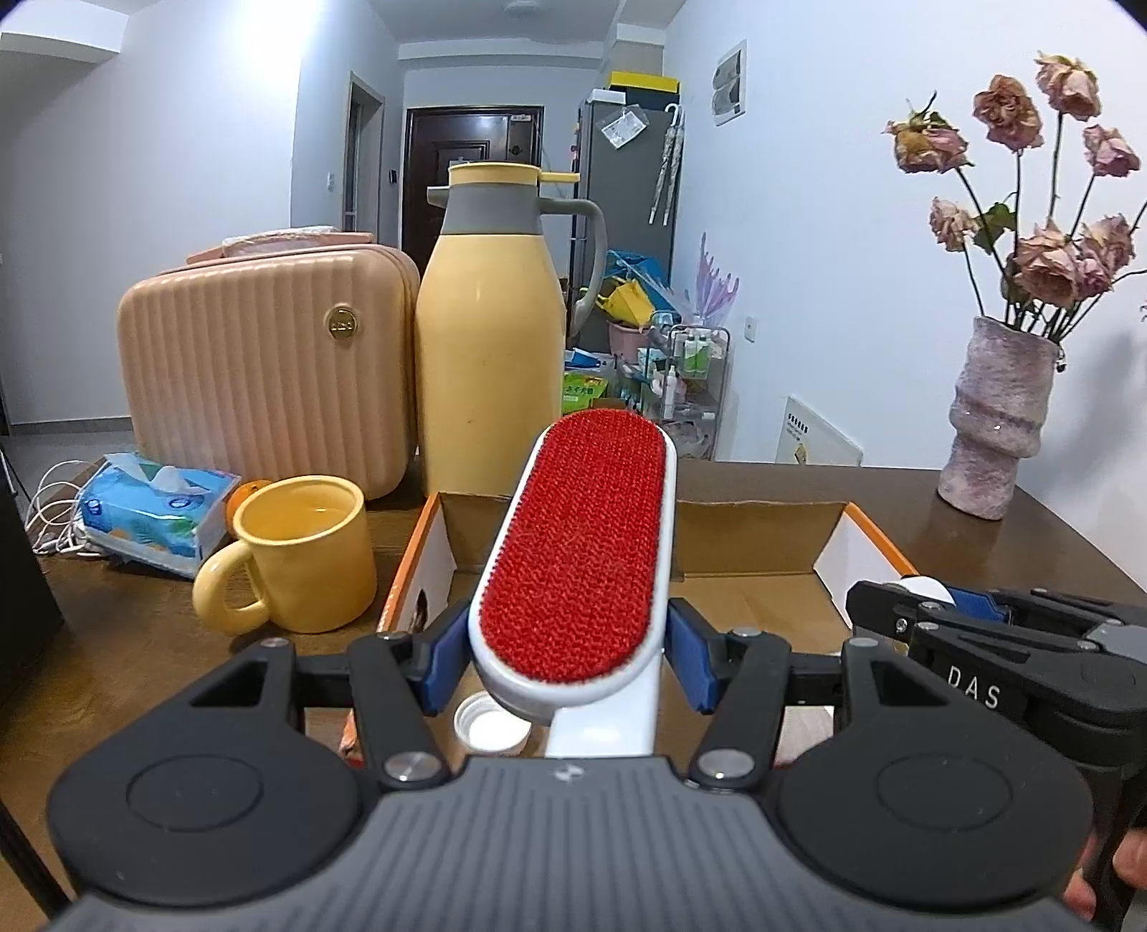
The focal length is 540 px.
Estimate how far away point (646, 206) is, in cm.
269.8
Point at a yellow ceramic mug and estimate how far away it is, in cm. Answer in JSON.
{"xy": [305, 551], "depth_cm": 30.3}
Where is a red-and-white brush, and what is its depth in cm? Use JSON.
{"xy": [567, 609], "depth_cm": 13.3}
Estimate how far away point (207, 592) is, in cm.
27.2
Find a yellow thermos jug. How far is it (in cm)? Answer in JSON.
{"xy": [492, 312], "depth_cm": 42.1}
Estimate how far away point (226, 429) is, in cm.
42.4
